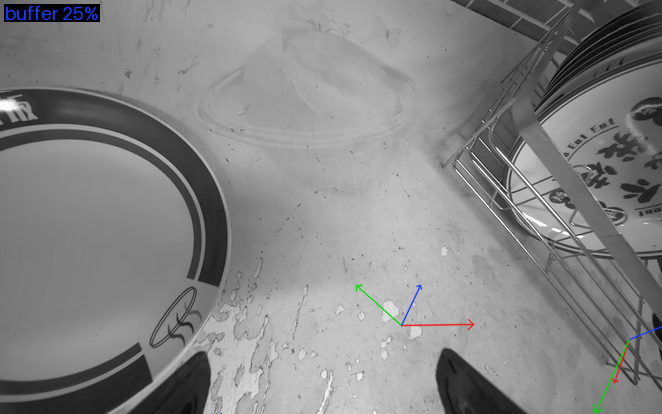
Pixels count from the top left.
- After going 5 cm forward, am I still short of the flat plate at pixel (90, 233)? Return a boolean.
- True
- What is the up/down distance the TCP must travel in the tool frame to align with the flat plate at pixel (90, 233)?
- Estimate: 0.9 cm up.
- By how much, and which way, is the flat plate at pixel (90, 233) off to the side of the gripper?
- Estimate: 16.4 cm to the left.
